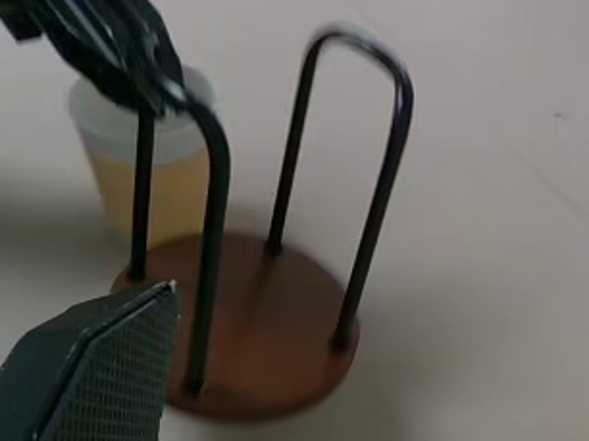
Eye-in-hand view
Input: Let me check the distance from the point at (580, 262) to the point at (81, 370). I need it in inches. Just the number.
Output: 15.4
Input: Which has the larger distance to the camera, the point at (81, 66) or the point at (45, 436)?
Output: point at (81, 66)
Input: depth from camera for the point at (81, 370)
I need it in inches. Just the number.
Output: 2.9
